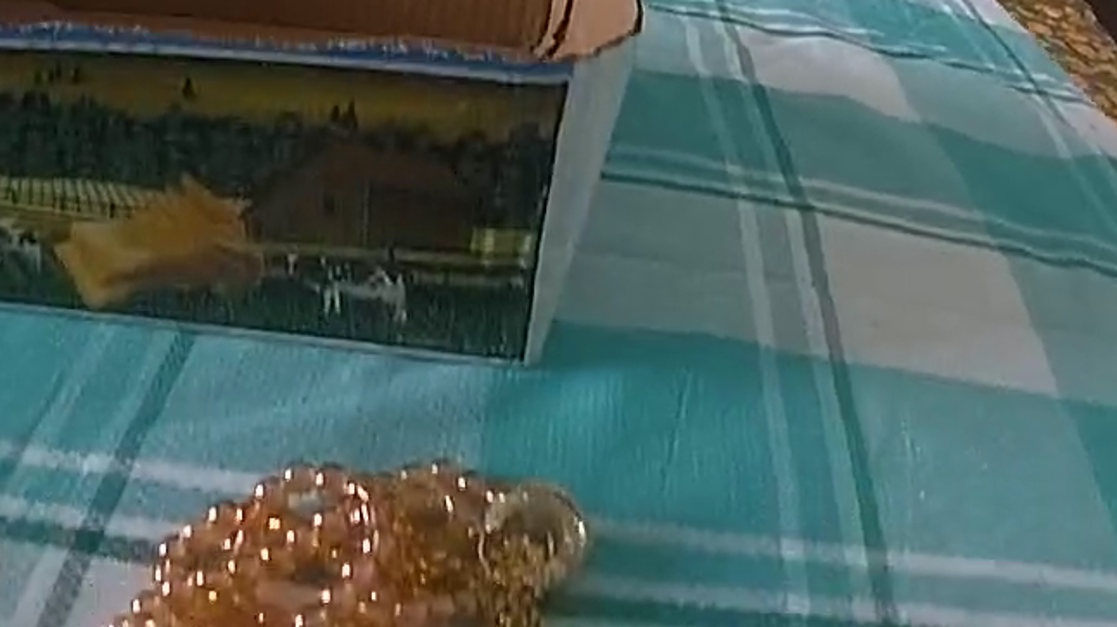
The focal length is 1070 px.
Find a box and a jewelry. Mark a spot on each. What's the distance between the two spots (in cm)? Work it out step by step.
Box: pixel (166, 57), depth: about 21.9 cm
Jewelry: pixel (319, 579), depth: about 20.7 cm
Offset across the image: about 11.6 cm
Depth offset = 21.9 - 20.7 = 1.2 cm
Total distance = sqrt(offset across the image^2 + depth offset^2) = sqrt(11.6^2 + 1.2^2) = 11.7 cm
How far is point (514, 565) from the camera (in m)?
0.22
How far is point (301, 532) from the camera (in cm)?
21.4
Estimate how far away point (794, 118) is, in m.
0.40
